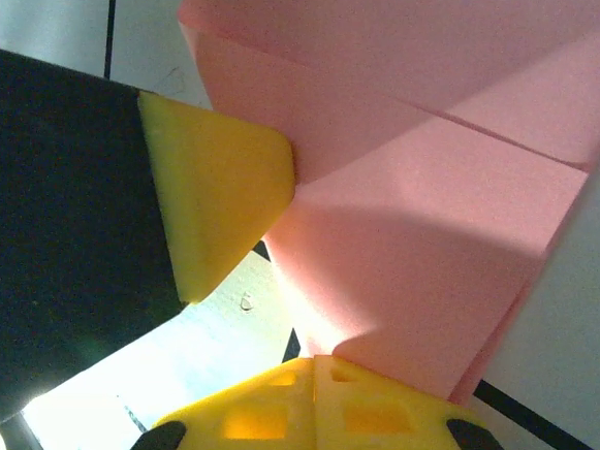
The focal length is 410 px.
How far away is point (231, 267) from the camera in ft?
0.240

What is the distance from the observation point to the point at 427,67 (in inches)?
2.85

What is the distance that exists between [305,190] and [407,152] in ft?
0.084

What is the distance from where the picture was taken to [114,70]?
0.134m

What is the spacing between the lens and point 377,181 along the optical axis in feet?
0.268

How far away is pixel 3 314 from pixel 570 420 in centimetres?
8.9

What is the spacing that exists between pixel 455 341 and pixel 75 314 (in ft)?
0.215

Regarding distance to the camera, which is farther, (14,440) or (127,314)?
(14,440)

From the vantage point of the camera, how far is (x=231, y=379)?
0.120 meters

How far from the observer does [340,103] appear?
3.32 inches

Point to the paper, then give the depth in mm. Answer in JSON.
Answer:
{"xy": [429, 214], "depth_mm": 76}

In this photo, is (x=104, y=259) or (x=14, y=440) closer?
(x=104, y=259)

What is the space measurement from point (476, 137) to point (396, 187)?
0.68 inches

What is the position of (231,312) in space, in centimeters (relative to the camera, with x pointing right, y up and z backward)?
(-1.9, -2.5, -11.5)

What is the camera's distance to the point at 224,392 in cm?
7.3

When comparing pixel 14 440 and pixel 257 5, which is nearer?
pixel 257 5

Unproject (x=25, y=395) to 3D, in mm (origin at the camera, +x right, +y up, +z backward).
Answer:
(-42, -26, -62)

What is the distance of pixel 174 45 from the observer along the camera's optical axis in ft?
0.374
